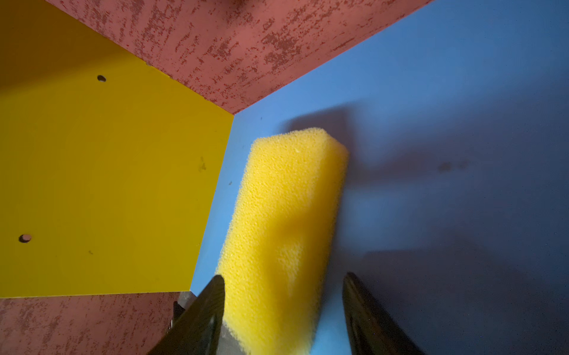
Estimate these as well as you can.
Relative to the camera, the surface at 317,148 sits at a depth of 10.4cm.
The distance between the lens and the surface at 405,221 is 8.9cm.
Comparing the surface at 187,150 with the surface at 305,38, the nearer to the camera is the surface at 187,150.
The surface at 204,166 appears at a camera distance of 23.4cm.
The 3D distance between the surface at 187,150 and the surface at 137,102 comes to 6.2cm.
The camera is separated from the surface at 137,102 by 19.3cm.
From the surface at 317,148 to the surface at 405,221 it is 5.1cm.
